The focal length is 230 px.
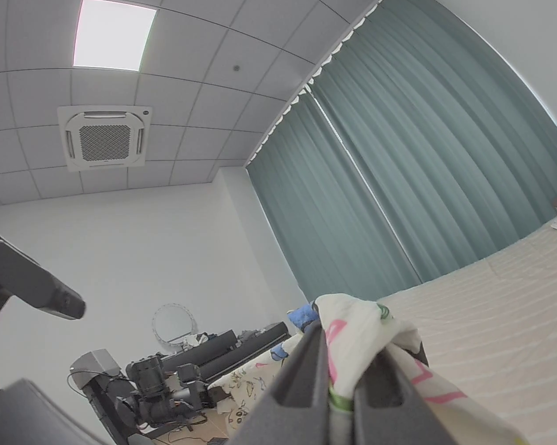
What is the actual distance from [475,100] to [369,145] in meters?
1.040

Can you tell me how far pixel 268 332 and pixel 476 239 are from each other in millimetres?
2472

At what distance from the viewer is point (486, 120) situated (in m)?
1.139

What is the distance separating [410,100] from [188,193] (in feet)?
10.546

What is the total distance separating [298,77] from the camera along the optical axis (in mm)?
2347

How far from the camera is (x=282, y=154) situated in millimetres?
2991

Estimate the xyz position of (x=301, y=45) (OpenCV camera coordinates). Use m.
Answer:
(0.145, -1.798, 1.926)

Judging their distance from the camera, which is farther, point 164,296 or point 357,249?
point 164,296

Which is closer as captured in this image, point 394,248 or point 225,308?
point 394,248

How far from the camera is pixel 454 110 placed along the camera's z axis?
130.6 cm

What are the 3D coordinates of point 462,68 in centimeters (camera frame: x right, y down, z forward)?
(139.3, -122.1, 116.1)

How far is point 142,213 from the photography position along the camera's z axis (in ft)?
9.917

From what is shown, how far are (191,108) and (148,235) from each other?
1.704m

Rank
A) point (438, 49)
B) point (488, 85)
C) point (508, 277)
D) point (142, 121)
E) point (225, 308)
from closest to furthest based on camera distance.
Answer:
point (508, 277) < point (488, 85) < point (438, 49) < point (142, 121) < point (225, 308)

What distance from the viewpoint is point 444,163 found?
147.4cm

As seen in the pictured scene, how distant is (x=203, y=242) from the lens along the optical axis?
3248mm

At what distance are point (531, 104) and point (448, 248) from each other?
1.355 metres

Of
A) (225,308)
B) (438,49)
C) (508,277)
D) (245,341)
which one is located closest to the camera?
(508,277)

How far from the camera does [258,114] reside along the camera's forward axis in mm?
2747

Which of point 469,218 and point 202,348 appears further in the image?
point 202,348

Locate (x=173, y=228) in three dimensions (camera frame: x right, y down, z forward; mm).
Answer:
(-1463, 100, 3140)

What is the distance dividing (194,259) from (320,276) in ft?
5.508

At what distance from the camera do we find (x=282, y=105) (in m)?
2.723
